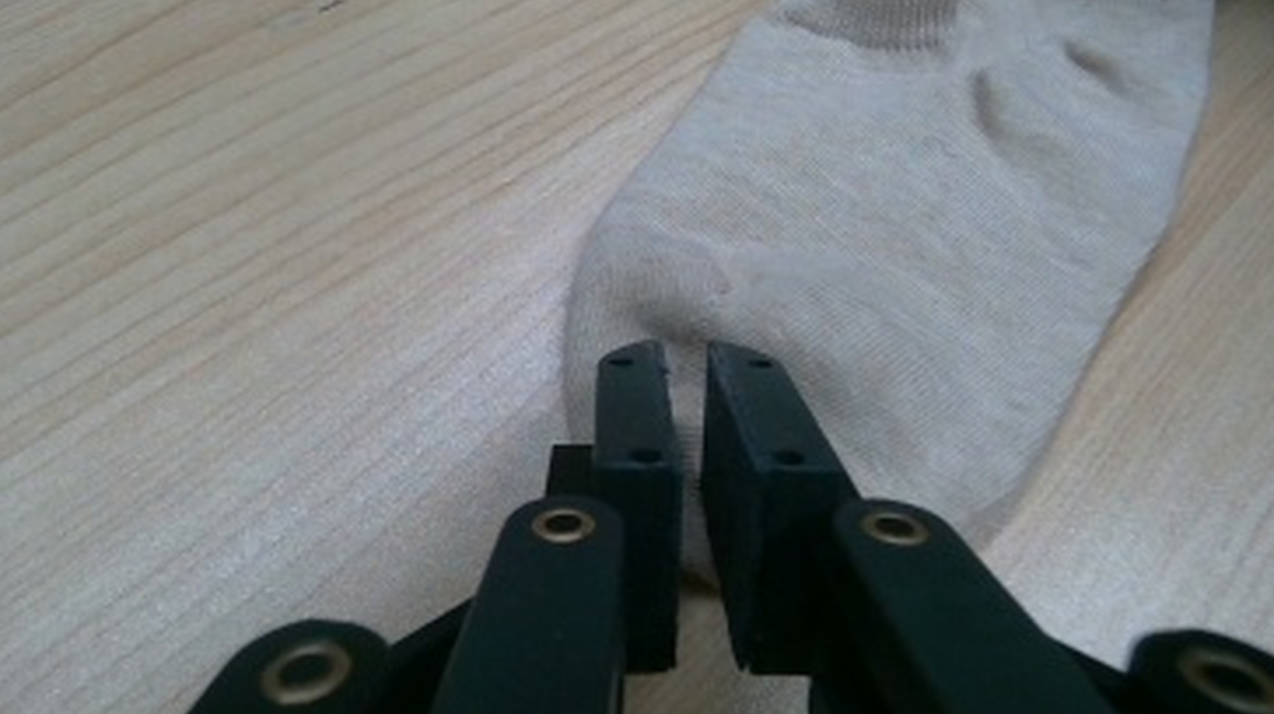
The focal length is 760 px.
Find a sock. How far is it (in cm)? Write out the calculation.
Location: (890, 215)
Edge pixels: (668, 140), (1137, 270)
Apparent span = sqrt((1137 - 668)^2 + (270 - 140)^2) = 487 px
True span ≈ 8.7 cm
Depth = focal length * true span / apparent span = 760 * 8.7 / 487 = 13.6 cm
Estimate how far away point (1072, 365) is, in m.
0.125
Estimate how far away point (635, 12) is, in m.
0.161
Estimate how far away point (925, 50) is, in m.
0.151
